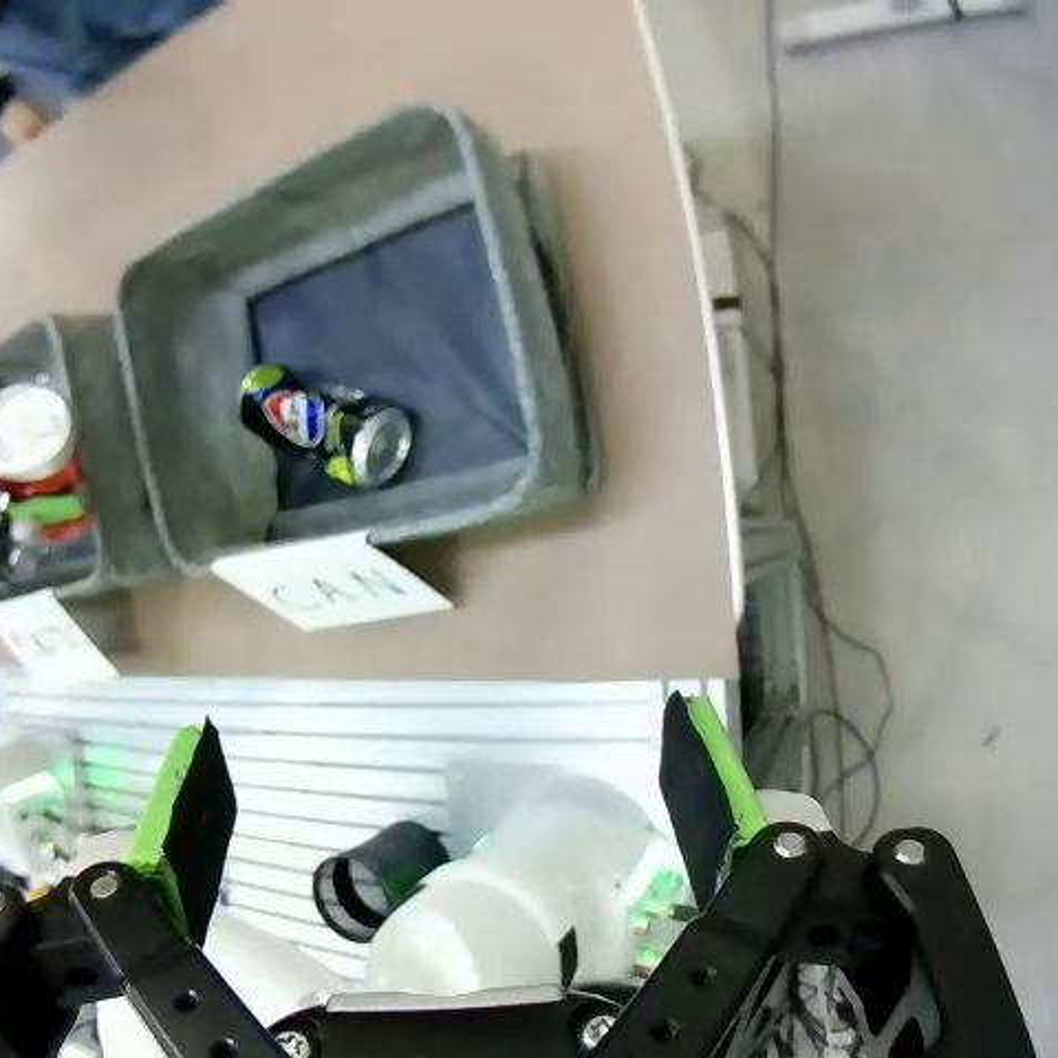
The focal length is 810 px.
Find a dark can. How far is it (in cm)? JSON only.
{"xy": [355, 430], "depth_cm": 49.3}
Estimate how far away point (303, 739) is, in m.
0.771
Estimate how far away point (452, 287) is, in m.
0.498
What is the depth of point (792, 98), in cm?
110.3
